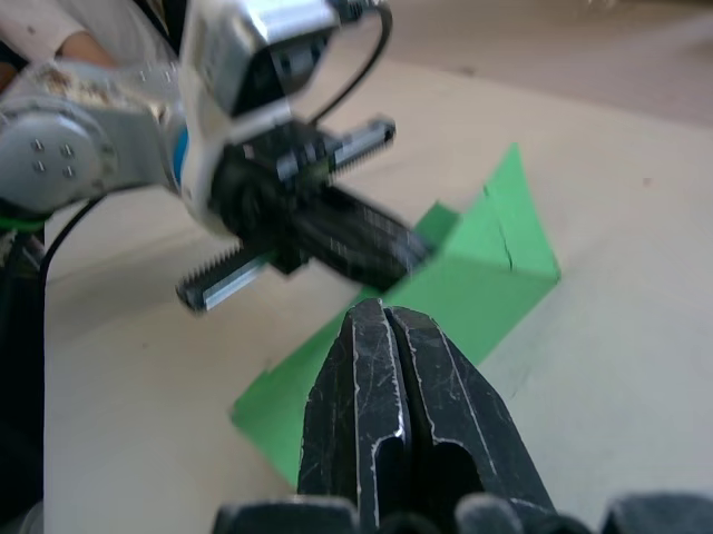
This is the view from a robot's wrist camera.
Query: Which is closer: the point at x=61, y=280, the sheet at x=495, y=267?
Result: The sheet at x=495, y=267
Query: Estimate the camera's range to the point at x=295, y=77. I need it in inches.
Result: Approx. 5.9 inches
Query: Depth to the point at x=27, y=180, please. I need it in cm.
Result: Approx. 21.3 centimeters
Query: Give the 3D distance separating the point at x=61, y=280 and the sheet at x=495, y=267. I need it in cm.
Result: Approx. 29.3 centimeters
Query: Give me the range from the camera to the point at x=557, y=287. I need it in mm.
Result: Approx. 177 millimeters
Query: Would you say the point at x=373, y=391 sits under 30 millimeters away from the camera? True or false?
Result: False
